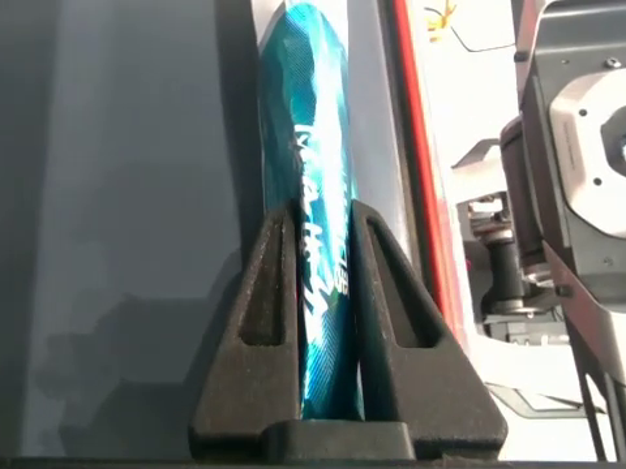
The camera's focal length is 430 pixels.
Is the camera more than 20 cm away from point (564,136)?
Yes
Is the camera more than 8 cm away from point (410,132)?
Yes
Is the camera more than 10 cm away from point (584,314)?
Yes
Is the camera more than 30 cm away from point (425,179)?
No
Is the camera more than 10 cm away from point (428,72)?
Yes
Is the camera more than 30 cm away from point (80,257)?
No
